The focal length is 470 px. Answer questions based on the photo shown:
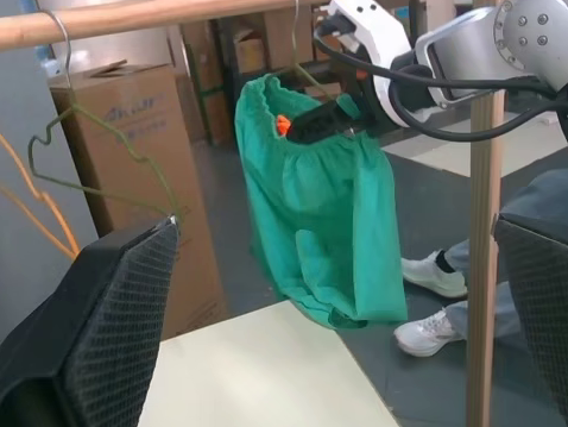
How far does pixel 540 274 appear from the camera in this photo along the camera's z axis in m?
0.085

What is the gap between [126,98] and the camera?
2.853ft

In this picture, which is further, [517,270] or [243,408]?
[243,408]

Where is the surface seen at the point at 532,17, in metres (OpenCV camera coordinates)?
(0.147, -0.116, 0.263)

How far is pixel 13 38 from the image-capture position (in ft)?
1.125

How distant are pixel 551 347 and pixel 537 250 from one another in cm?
1.7

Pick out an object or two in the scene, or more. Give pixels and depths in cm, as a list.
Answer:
- wooden rail (216, 6): 36.4 cm

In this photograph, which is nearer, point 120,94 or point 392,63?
point 392,63

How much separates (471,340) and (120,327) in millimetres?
730

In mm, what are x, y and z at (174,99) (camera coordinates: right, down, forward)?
(-211, -221, 897)

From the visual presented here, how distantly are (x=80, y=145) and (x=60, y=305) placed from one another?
2.908 feet

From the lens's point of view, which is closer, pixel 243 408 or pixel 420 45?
pixel 420 45

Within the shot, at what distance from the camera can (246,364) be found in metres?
0.468

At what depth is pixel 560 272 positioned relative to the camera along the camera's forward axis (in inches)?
3.10

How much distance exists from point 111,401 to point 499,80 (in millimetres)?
288

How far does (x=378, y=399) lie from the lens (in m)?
0.418

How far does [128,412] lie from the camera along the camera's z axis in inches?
3.06

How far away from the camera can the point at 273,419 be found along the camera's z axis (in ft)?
1.366
